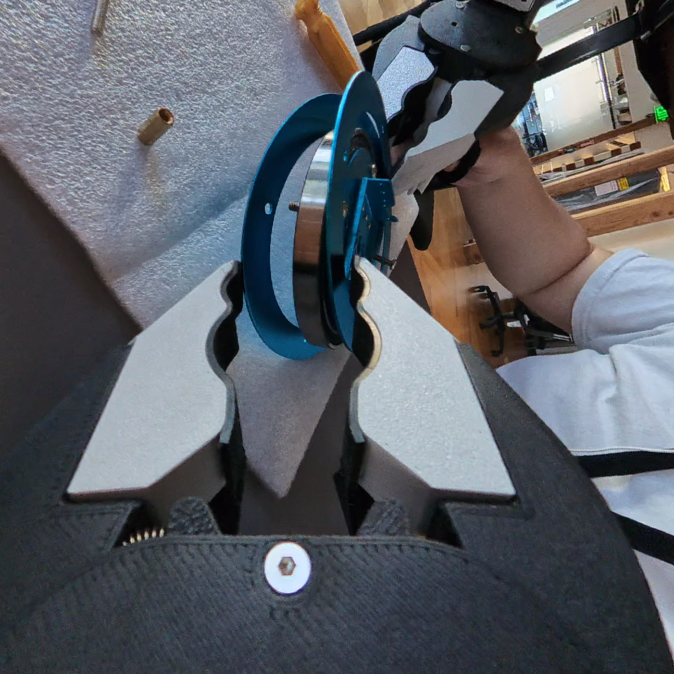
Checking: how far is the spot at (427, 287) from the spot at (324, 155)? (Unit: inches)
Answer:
102.0 inches
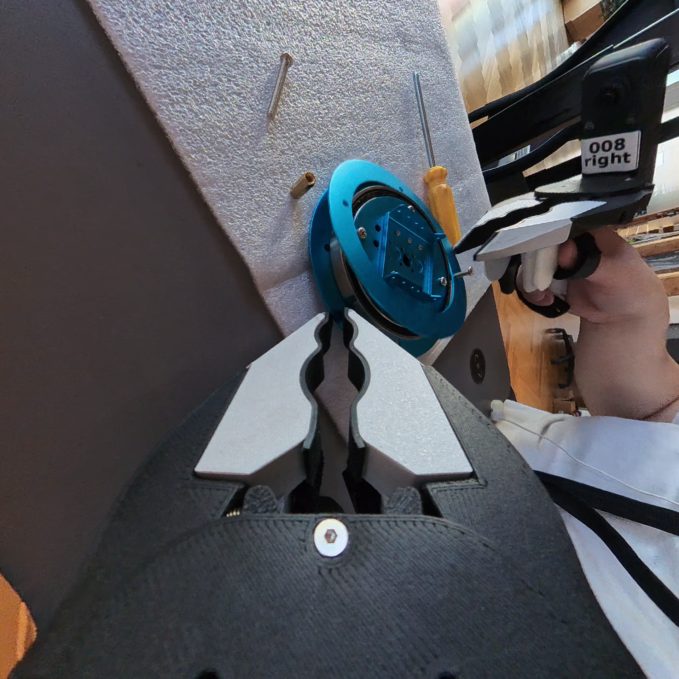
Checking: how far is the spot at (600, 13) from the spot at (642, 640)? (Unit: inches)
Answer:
289.3 inches
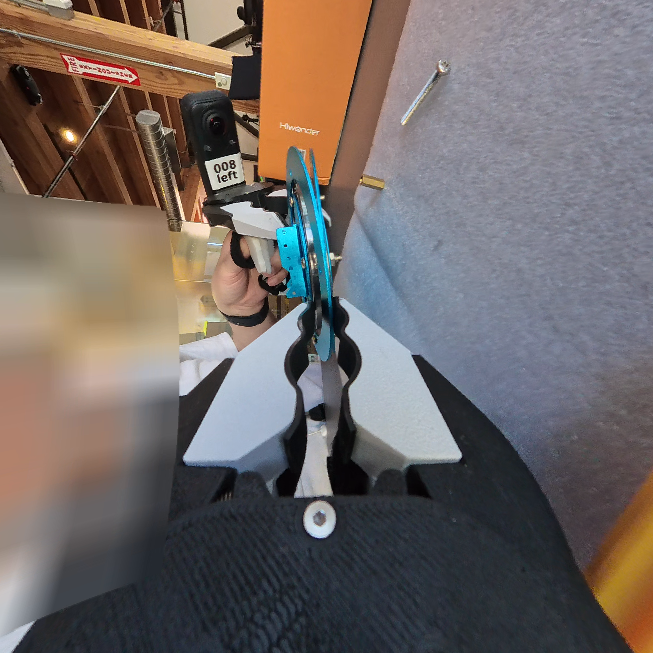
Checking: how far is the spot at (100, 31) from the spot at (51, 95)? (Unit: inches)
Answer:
98.8 inches
